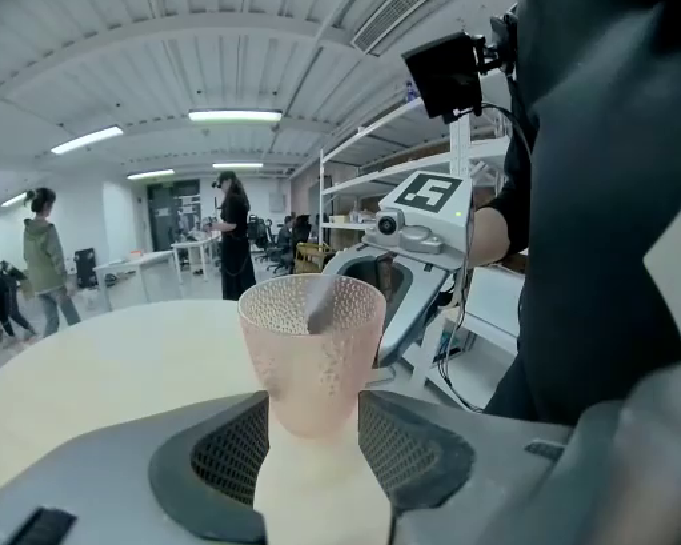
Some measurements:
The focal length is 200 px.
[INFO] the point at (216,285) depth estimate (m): 3.05
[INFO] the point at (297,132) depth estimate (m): 3.65
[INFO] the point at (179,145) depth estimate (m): 3.15
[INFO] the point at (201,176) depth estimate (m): 4.69
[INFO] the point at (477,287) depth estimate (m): 0.95
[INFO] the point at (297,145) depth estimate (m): 4.29
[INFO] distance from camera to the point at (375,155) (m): 2.28
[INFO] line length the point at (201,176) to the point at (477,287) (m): 6.56
